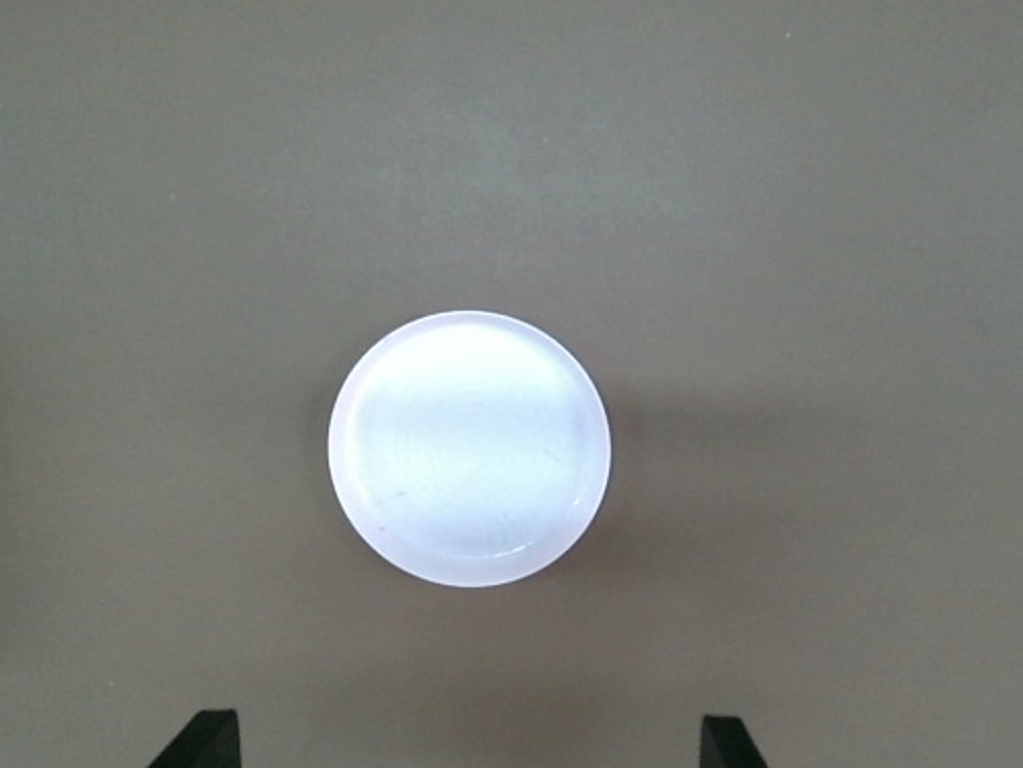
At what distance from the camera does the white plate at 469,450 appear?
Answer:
20.8 inches
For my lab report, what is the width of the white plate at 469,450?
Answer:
7.4 inches
